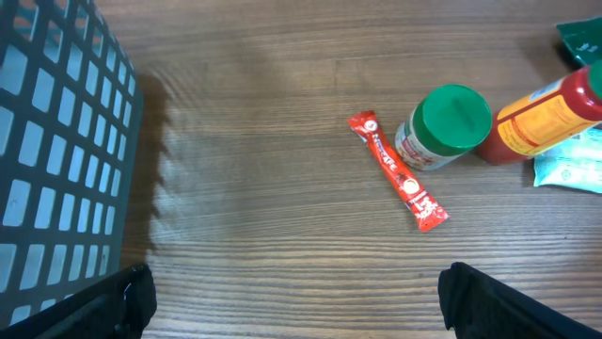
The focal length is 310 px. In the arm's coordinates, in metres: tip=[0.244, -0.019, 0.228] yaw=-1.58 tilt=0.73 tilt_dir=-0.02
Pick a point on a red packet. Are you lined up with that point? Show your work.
Red packet: at (429, 212)
Spot straight below the gripper: (298, 262)
Gap right in the picture ≈ 0.142 m
Gap up in the picture ≈ 0.054 m
Picture right, in the arm's axes = (cos(yaw), sin(yaw)) = (cos(-1.58), sin(-1.58)) = (-0.009, -1.000)
Picture up, in the arm's axes = (-sin(yaw), cos(yaw)) = (1.000, -0.009)
Move = gap right × picture right + gap up × picture up = 0.142 × (-0.009, -1.000) + 0.054 × (1.000, -0.009) = (0.053, -0.142) m
New position = tip + move = (0.244, -0.019) + (0.053, -0.142) = (0.297, -0.161) m
Distance to move = √(0.053² + (-0.142)²) = 0.152 m
Lined up (within 0.02 m)? 0.152 ≥ 0.02, so no
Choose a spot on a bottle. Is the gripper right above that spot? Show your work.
Bottle: at (552, 114)
Spot straight below the gripper: (298, 262)
Gap right in the picture ≈ 0.216 m
Gap up in the picture ≈ 0.125 m
Picture right, in the arm's axes = (cos(yaw), sin(yaw)) = (cos(-1.58), sin(-1.58)) = (-0.009, -1.000)
Picture up, in the arm's axes = (-sin(yaw), cos(yaw)) = (1.000, -0.009)
Move = gap right × picture right + gap up × picture up = 0.216 × (-0.009, -1.000) + 0.125 × (1.000, -0.009) = (0.123, -0.217) m
New position = tip + move = (0.244, -0.019) + (0.123, -0.217) = (0.367, -0.236) m
Distance to move = √(0.123² + (-0.217)²) = 0.249 m
Lined up (within 0.02 m)? 0.249 ≥ 0.02, so no
